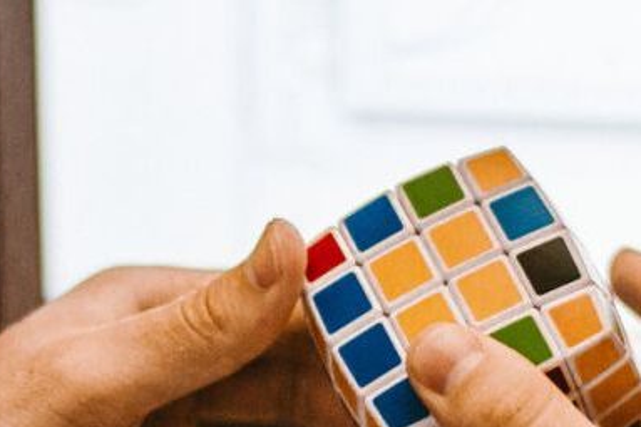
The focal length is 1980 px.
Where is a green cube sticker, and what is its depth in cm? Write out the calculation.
Position in the image: (434, 191)
Edges: (409, 200), (457, 183)
Size in pixels = √((457 - 409)² + (200 - 183)²) = 51 px
True size ≈ 1.2 cm
Distance = focal length × true size / size in pixels = 1980 × 1.2 / 51 = 46.6 cm
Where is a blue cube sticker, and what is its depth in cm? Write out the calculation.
Position in the image: (342, 303)
Edges: (322, 320), (362, 285)
Size in pixels = √((362 - 322)² + (320 - 285)²) = 53 px
True size ≈ 1.3 cm
Distance = focal length × true size / size in pixels = 1980 × 1.3 / 53 = 48.6 cm
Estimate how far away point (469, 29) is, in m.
0.627
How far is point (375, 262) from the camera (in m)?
0.467
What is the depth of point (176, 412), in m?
0.578
